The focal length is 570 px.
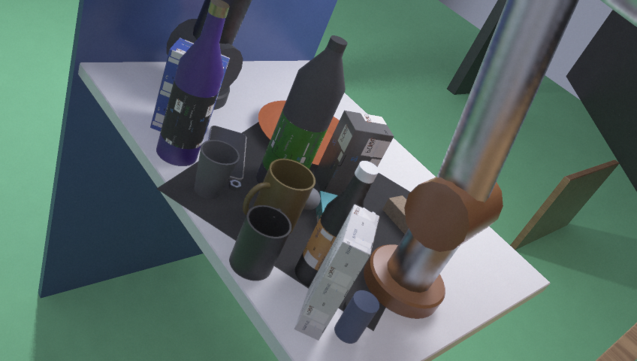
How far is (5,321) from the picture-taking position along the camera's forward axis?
1.490 meters

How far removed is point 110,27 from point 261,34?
1.288ft

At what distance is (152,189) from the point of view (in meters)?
1.563

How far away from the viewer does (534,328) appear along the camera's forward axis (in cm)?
229.2

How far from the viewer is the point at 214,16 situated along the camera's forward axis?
89.2 centimetres

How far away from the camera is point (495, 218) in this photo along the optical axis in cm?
90.3

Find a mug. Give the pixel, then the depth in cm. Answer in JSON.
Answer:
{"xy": [258, 247], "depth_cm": 84.2}

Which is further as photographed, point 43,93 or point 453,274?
point 43,93

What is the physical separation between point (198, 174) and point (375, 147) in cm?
33.5

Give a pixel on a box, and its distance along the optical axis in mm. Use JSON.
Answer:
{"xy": [351, 149], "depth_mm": 1067}

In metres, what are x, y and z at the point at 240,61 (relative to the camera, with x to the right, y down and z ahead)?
(-0.163, -0.250, 1.197)

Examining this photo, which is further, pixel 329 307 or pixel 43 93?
pixel 43 93

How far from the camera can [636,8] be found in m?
0.655

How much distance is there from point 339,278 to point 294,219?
8.93 inches

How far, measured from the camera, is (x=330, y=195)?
108.9 cm

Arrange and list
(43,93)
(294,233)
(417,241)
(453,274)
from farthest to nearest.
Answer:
(43,93)
(453,274)
(294,233)
(417,241)

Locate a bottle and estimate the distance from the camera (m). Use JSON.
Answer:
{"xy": [194, 92], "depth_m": 0.944}

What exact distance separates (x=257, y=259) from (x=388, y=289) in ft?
0.748

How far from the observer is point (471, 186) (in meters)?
0.830

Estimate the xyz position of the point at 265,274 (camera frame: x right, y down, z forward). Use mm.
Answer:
(-82, 147, 887)
